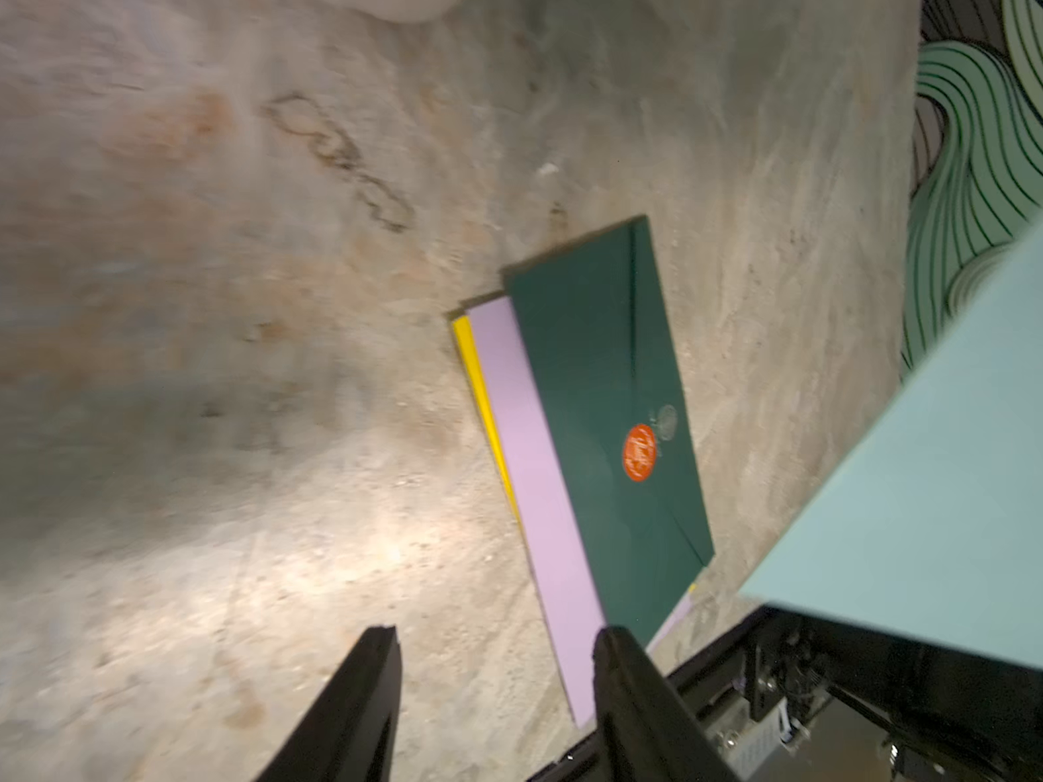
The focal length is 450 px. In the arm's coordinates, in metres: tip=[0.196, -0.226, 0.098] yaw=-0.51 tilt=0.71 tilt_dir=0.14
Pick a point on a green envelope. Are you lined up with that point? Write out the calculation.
Green envelope: pixel (590, 295)
Where the gripper would land, going straight down: (360, 519)
Gap right in the picture ≈ 0.120 m
Gap up in the picture ≈ 0.088 m
Picture right, in the arm's axes = (cos(yaw), sin(yaw)) = (cos(-0.51), sin(-0.51)) = (0.873, -0.488)
Picture up, in the arm's axes = (-sin(yaw), cos(yaw)) = (0.488, 0.873)
Move = gap right · picture right + gap up · picture up = 0.120 · (0.873, -0.488) + 0.088 · (0.488, 0.873) = (0.148, 0.018) m
Goal = tip + move = (0.196, -0.226) + (0.148, 0.018) = (0.344, -0.208) m
Distance to move = √(0.148² + 0.018²) = 0.149 m
Lined up (within 0.02 m)? 0.149 ≥ 0.02, so no
